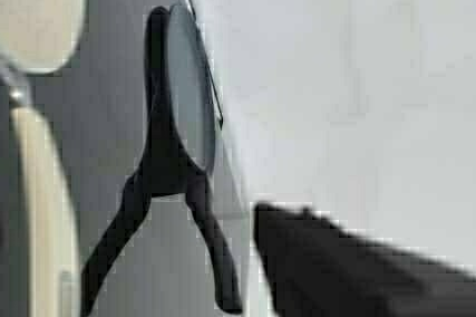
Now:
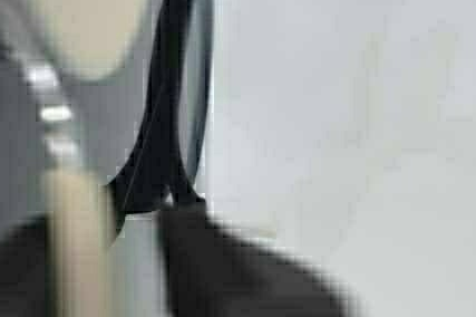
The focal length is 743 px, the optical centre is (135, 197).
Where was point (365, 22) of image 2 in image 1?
[334, 11]
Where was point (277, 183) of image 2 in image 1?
[300, 163]
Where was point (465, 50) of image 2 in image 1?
[425, 14]
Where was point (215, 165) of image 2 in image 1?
[244, 159]
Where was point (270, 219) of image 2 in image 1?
[304, 196]
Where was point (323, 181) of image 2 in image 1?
[340, 152]
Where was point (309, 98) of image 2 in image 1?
[306, 84]
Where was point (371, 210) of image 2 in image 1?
[389, 169]
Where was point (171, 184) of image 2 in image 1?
[178, 162]
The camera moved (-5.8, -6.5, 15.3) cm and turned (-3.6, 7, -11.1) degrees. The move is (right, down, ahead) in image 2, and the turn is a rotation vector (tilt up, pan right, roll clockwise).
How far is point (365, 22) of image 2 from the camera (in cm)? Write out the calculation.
Match in image 1: (334, 11)
Lens distortion: small
Corrected for the turn = (334, 11) rotated by (3.6, -7, 11.1) degrees = (278, 0)
Parallax in x = 278 - 365 = -87 px
Pixels from centre = 278 - 135 = 143 px
Depth = (focal length * move right - pixels from centre * move ahead) / parallax = (743 * (-5.8) - 143 * 15.3) / (-87) = (-4309.4 - 2187.9) / (-87) = -6497.3 / (-87) = 74.7 cm
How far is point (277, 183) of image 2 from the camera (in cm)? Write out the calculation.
Match in image 1: (300, 163)
Lens distortion: small
Corrected for the turn = (300, 163) rotated by (3.6, -7, 11.1) degrees = (216, 141)
Parallax in x = 216 - 277 = -61 px
Pixels from centre = 216 - 135 = 81 px
Depth = (focal length * move right - pixels from centre * move ahead) / parallax = (743 * (-5.8) - 81 * 15.3) / (-61) = (-4309.4 - 1239.3) / (-61) = -5548.7 / (-61) = 91.0 cm
